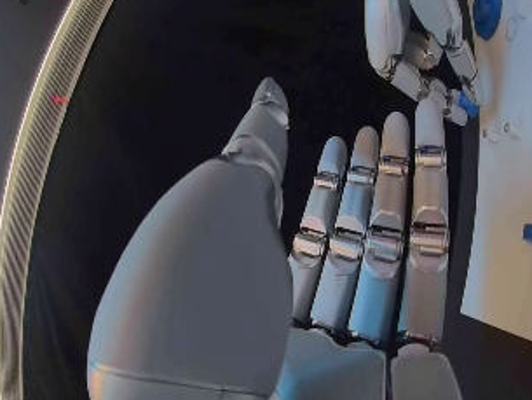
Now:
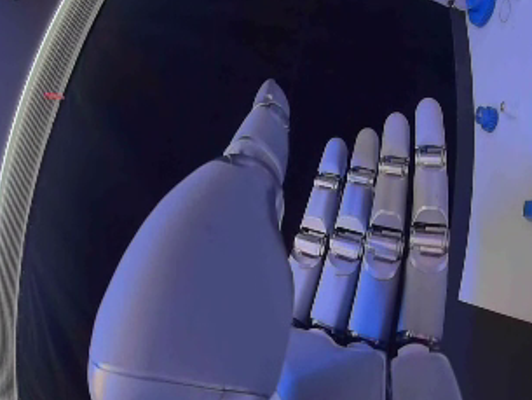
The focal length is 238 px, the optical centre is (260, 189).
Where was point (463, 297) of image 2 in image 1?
[464, 311]
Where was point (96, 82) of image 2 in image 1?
[103, 87]
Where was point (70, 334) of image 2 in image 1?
[76, 336]
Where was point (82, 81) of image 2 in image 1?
[89, 85]
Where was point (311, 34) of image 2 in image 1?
[317, 42]
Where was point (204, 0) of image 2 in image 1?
[211, 7]
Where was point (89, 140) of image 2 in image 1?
[96, 144]
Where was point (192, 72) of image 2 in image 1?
[199, 79]
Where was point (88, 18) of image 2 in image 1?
[94, 22]
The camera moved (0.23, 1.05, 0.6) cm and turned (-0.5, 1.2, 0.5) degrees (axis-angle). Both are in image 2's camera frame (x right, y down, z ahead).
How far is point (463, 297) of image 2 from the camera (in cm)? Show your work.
In image 1: (464, 311)
Lens distortion: too large to triangulate
Depth by eye: about 18.4 cm
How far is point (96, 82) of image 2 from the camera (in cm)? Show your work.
In image 1: (103, 87)
Lens distortion: too large to triangulate
Depth by eye: about 83.4 cm
